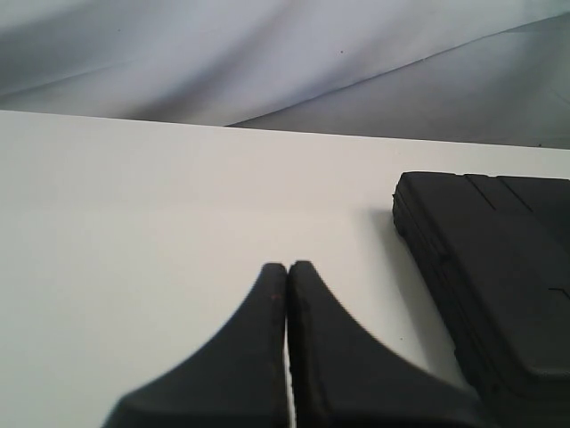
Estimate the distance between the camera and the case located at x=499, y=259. Roughly 14.0 inches
